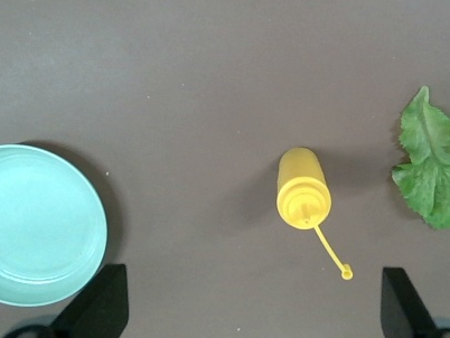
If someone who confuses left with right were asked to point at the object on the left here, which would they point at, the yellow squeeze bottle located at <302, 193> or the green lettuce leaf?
the green lettuce leaf
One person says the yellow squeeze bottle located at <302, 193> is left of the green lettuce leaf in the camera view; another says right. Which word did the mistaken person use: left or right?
right
